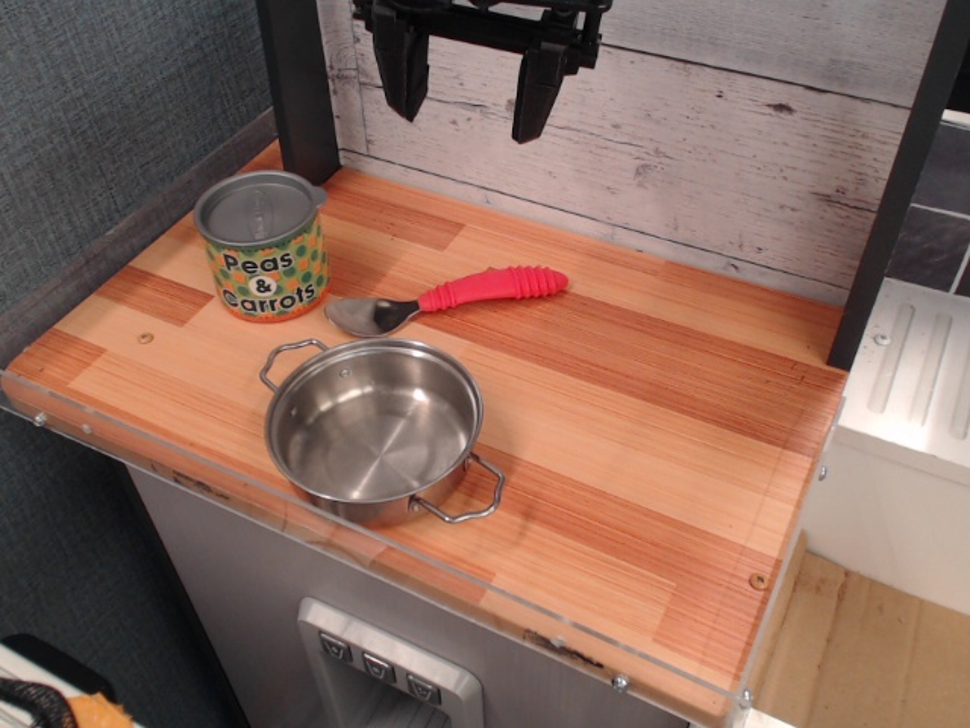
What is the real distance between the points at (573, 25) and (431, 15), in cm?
5.7
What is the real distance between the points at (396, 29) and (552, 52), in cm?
6.3
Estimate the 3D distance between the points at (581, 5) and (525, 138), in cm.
6.5
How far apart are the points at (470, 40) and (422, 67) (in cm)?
4.0
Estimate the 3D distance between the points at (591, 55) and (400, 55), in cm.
7.7
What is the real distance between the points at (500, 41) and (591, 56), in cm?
3.7
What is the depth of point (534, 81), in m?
0.368
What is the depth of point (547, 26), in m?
0.357
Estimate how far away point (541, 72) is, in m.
0.363
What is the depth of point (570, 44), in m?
0.361
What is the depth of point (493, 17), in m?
0.367
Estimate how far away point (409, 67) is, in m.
0.383
